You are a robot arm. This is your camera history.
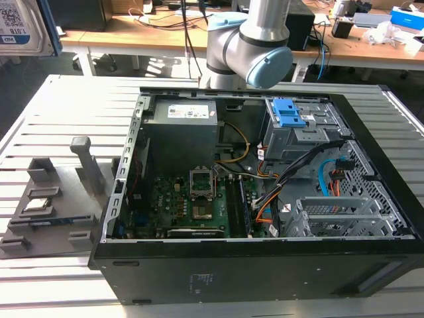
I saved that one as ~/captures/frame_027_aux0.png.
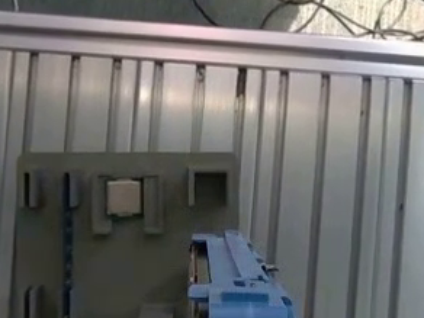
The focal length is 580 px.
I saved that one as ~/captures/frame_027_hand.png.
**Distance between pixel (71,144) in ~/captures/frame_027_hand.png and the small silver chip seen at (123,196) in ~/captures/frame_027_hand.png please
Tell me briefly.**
Approximately 0.074 m.

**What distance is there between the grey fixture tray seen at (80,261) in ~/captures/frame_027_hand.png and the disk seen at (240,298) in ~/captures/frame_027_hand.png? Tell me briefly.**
They're about 0.416 m apart.

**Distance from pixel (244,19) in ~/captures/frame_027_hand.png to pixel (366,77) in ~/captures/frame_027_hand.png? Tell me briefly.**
About 0.887 m apart.

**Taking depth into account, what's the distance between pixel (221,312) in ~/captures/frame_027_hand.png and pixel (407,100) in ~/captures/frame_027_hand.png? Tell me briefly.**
approx 0.472 m

